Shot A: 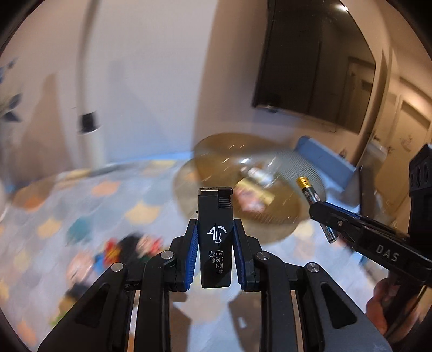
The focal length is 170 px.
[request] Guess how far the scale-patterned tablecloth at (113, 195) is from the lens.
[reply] 24.8 cm
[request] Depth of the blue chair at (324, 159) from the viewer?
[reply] 49.8 cm
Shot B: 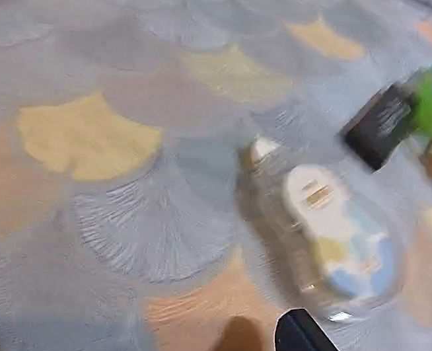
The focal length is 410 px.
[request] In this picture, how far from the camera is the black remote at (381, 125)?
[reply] 20.1 cm
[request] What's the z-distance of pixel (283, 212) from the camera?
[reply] 14.8 cm
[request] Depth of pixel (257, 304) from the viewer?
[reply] 13.3 cm
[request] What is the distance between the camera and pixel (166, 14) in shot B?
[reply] 22.5 cm
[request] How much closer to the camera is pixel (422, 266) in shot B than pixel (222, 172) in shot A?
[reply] 19.7 cm
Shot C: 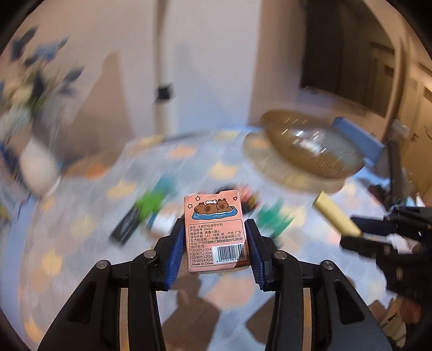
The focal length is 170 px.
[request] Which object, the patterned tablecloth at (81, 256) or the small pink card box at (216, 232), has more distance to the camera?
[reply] the patterned tablecloth
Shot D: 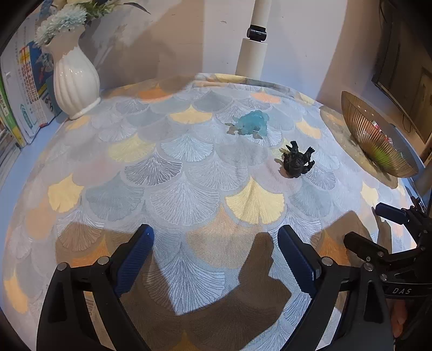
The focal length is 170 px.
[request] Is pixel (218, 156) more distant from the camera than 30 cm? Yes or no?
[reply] no
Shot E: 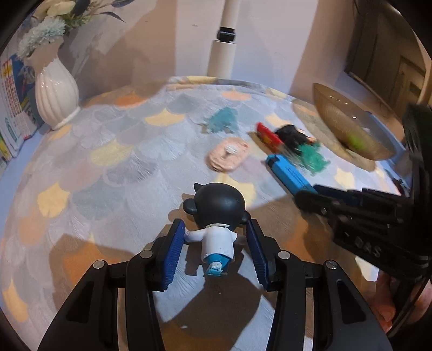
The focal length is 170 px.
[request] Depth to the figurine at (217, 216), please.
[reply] 10.9 cm
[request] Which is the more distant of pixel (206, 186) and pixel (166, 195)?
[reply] pixel (166, 195)
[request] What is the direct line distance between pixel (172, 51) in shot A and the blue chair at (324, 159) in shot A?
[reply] 57.5 cm
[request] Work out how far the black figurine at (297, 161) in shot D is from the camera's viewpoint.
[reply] 16.0 cm
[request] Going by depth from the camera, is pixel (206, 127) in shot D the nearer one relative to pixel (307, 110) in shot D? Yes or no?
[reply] yes
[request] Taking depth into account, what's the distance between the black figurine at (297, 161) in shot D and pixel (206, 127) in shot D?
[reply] 11.5 cm
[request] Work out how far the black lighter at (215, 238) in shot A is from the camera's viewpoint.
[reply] 10.6 cm
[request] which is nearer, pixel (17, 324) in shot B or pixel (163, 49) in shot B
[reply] pixel (17, 324) in shot B
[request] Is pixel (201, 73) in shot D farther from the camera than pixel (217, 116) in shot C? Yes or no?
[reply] no
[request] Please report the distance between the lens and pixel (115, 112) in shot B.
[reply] 16.4 cm
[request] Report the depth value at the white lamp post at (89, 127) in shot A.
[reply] 22.2 cm
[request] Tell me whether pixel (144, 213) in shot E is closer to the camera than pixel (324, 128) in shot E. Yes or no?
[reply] yes
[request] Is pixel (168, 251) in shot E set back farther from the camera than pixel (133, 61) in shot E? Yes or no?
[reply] no
